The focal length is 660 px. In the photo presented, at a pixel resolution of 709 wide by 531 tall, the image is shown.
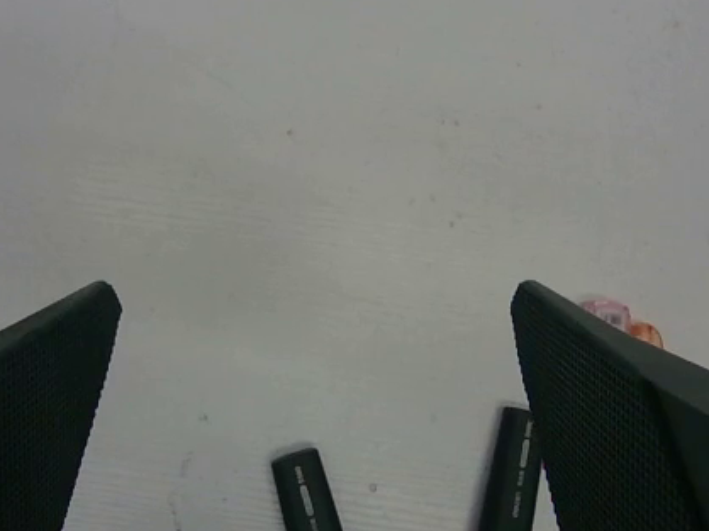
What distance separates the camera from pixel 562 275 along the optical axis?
375mm

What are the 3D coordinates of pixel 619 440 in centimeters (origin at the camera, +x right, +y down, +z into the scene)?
(3.7, 2.5, 9.6)

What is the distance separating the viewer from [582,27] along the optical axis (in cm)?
39.5

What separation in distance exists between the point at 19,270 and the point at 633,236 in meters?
0.334

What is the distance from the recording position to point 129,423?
32.4 cm

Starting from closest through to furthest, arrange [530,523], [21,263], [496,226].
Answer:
1. [21,263]
2. [530,523]
3. [496,226]

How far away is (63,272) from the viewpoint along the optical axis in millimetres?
325

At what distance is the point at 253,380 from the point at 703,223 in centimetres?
27.9

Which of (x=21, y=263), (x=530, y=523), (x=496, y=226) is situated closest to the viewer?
(x=21, y=263)

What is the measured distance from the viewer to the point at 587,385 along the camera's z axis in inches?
4.22

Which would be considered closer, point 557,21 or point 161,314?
point 161,314

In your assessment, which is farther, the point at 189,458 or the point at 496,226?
the point at 496,226

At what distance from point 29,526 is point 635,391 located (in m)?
0.097

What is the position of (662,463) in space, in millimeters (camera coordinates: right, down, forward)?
(38, 24, 83)

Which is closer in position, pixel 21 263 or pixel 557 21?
pixel 21 263

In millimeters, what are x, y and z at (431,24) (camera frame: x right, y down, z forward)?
(45, -140, 376)

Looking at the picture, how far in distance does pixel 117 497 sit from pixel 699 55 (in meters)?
0.419

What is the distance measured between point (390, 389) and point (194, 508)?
0.113 m

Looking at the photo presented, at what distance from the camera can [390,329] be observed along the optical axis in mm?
354

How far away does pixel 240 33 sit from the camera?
35.4cm

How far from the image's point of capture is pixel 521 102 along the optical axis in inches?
15.02

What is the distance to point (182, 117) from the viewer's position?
1.126 ft

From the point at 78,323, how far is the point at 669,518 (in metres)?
0.106
